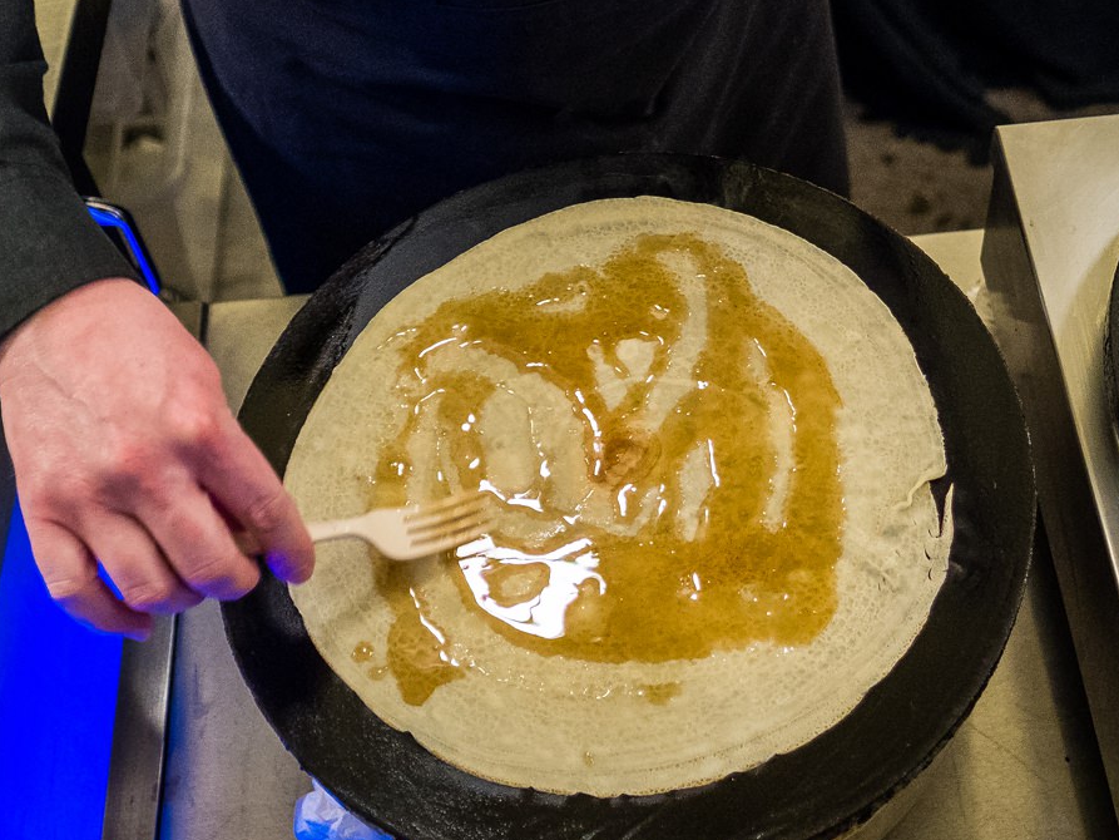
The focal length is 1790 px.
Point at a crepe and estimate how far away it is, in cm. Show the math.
Location: (629, 499)
Opposite edges: (298, 599), (930, 409)
Span in pixels = √((930 - 298)² + (599 - 409)²) = 660 px
Actual span ≈ 35.2 cm
Depth = focal length · actual span / span in pixels = 1790 · 35.2 / 660 = 95.5 cm
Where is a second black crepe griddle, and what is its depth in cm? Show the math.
Location: (729, 803)
Opposite edges: (331, 787), (1000, 359)
Span in pixels = √((1000 - 331)² + (787 - 359)²) = 794 px
Actual span ≈ 38.6 cm
Depth = focal length · actual span / span in pixels = 1790 · 38.6 / 794 = 87.0 cm
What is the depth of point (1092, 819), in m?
0.996
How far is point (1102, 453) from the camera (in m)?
0.975
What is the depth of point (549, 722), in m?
0.868
